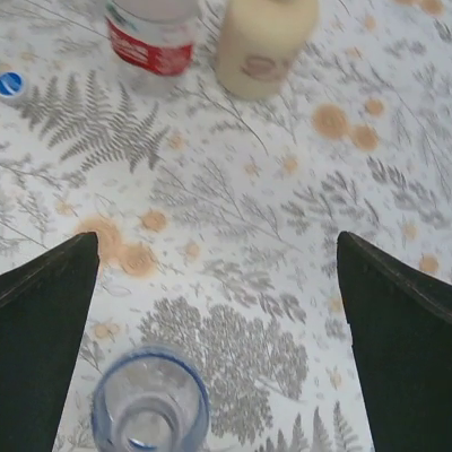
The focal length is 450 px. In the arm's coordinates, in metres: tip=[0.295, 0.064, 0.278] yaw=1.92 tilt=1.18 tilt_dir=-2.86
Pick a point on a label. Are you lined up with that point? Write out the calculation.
Label: at (158, 48)
Where the gripper would land, going straight down: (179, 292)
Gap right in the image: about -0.027 m
Gap up in the image: about 0.190 m
Image right, in the arm's axes = (cos(yaw), sin(yaw)) = (cos(1.92), sin(1.92)) = (-0.342, 0.940)
Image up, in the arm's axes = (-sin(yaw), cos(yaw)) = (-0.940, -0.342)
Move = gap right * image right + gap up * image up = -0.027 * (-0.342, 0.940) + 0.190 * (-0.940, -0.342) = (-0.169, -0.090) m
Target = tip + move = (0.295, 0.064) + (-0.169, -0.090) = (0.126, -0.026) m
Distance to move = sqrt((-0.169)^2 + (-0.090)^2) = 0.191 m
Lined up (within 0.02 m)? 0.191 >= 0.02, so no
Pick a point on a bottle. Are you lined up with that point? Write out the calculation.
Bottle: at (271, 11)
Where the gripper would land, going straight down: (179, 292)
Gap right in the image: about 0.060 m
Gap up in the image: about 0.206 m
Image right, in the arm's axes = (cos(yaw), sin(yaw)) = (cos(1.92), sin(1.92)) = (-0.342, 0.940)
Image up, in the arm's axes = (-sin(yaw), cos(yaw)) = (-0.940, -0.342)
Move = gap right * image right + gap up * image up = 0.060 * (-0.342, 0.940) + 0.206 * (-0.940, -0.342) = (-0.214, -0.014) m
Target = tip + move = (0.295, 0.064) + (-0.214, -0.014) = (0.081, 0.050) m
Distance to move = sqrt((-0.214)^2 + (-0.014)^2) = 0.214 m
Lined up (within 0.02 m)? 0.214 >= 0.02, so no
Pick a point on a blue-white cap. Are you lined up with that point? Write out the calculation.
Blue-white cap: at (10, 85)
Where the gripper would land, going straight down: (179, 292)
Gap right in the image: about -0.165 m
Gap up in the image: about 0.187 m
Image right, in the arm's axes = (cos(yaw), sin(yaw)) = (cos(1.92), sin(1.92)) = (-0.342, 0.940)
Image up, in the arm's axes = (-sin(yaw), cos(yaw)) = (-0.940, -0.342)
Move = gap right * image right + gap up * image up = -0.165 * (-0.342, 0.940) + 0.187 * (-0.940, -0.342) = (-0.119, -0.219) m
Target = tip + move = (0.295, 0.064) + (-0.119, -0.219) = (0.176, -0.155) m
Distance to move = sqrt((-0.119)^2 + (-0.219)^2) = 0.249 m
Lined up (within 0.02 m)? 0.249 >= 0.02, so no
